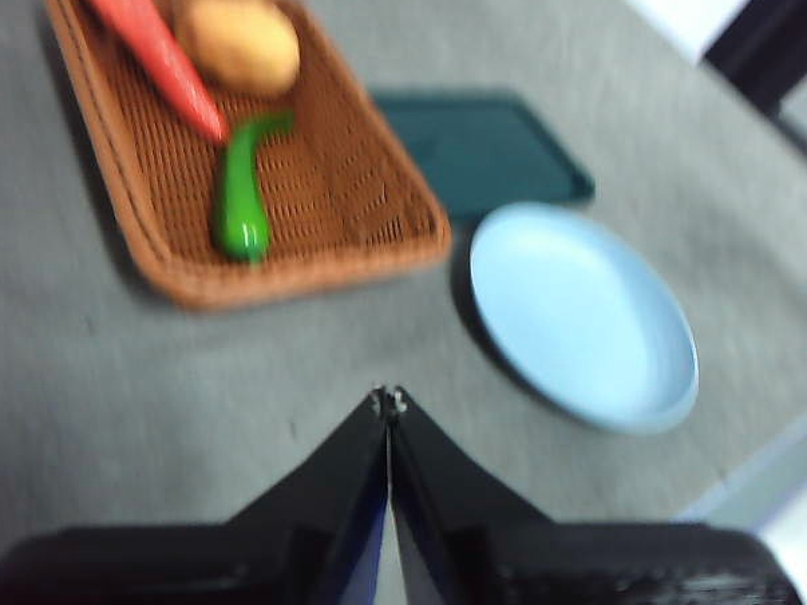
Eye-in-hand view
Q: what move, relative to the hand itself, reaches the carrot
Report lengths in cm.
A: left: 15.5; up: 8.0; forward: 31.7
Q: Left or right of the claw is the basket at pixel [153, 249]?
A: left
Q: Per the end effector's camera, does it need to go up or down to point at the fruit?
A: up
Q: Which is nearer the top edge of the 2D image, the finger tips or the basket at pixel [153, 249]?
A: the basket at pixel [153, 249]
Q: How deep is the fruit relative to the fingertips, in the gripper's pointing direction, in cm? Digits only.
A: 35.3
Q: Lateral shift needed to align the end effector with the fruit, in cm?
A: left: 10.7
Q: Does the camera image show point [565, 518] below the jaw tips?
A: yes
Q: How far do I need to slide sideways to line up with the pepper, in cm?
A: left: 9.1
